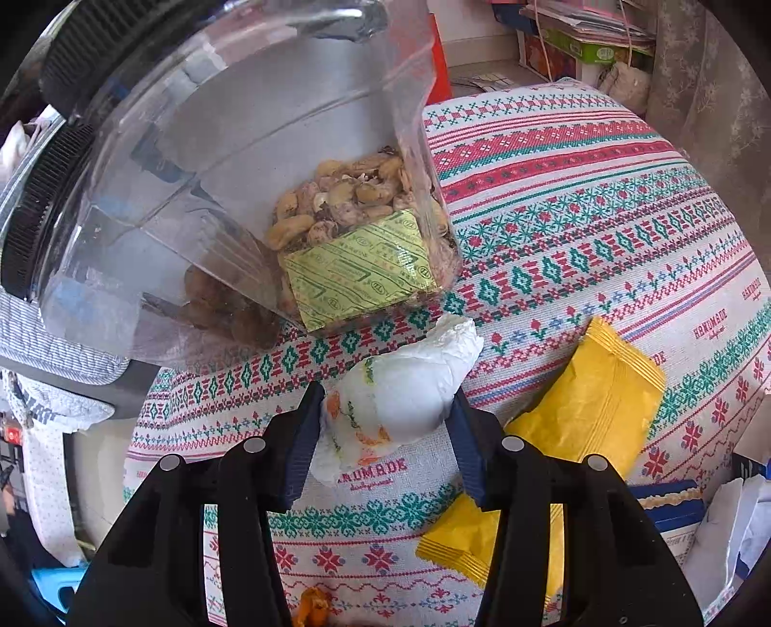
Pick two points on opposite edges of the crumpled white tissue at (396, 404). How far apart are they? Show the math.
Physical size ≈ 3.5 cm
Edge pixels: (370, 357), (416, 440)
Size in pixels = √((416 - 370)² + (440 - 357)²) = 95 px
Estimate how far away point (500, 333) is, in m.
0.132
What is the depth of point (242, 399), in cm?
16.4
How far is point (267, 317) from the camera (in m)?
0.157
